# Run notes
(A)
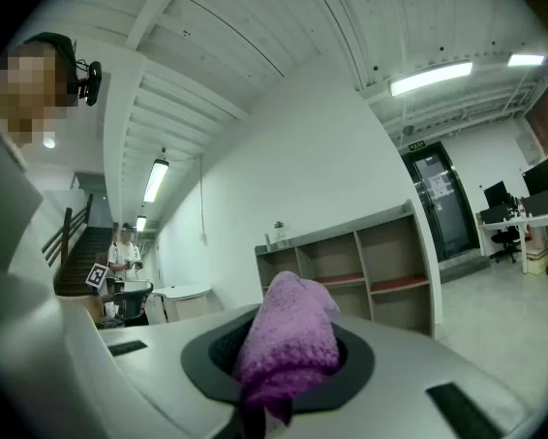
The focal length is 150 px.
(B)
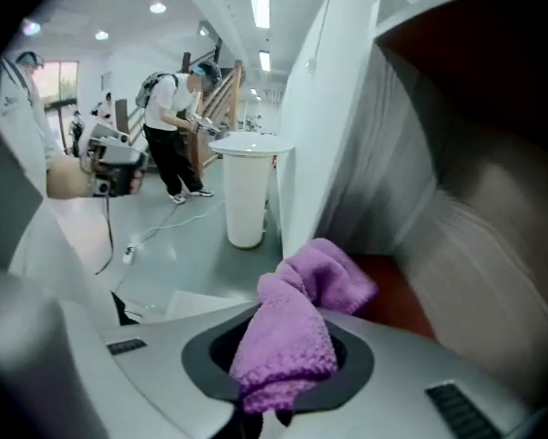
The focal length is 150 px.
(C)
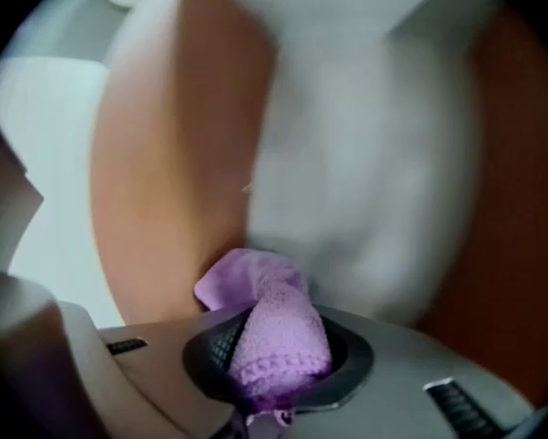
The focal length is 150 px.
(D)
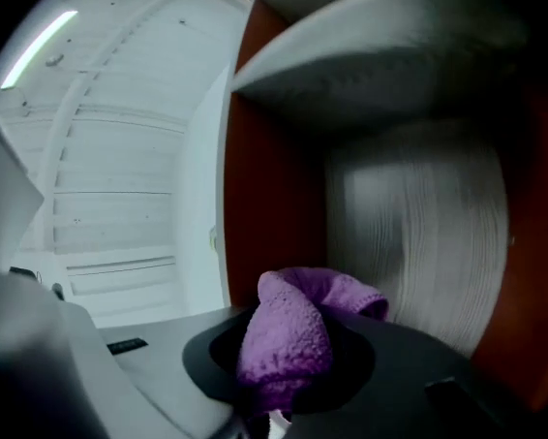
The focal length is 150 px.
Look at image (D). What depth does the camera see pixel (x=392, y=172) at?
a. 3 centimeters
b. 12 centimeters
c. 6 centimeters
b

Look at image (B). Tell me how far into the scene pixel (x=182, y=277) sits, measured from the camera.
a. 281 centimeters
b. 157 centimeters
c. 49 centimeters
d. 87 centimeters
d

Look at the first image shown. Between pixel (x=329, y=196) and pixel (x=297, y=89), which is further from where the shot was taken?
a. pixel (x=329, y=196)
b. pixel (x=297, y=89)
b

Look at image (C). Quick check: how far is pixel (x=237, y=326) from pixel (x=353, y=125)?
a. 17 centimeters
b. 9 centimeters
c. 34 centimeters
a

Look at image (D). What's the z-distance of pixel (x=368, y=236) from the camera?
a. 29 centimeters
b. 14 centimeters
b

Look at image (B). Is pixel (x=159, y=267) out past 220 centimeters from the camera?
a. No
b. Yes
a

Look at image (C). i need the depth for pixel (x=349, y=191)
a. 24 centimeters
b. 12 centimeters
b

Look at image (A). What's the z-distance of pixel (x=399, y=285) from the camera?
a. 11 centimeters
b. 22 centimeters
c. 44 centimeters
c

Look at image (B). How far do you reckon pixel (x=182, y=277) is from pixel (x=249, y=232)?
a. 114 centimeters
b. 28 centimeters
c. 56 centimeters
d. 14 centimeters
c

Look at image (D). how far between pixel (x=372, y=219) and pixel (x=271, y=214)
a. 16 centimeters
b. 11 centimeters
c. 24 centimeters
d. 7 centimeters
b

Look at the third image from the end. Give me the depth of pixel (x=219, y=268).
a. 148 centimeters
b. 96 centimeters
b

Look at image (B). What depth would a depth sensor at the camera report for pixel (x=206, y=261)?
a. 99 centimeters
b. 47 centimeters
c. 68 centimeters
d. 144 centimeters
a

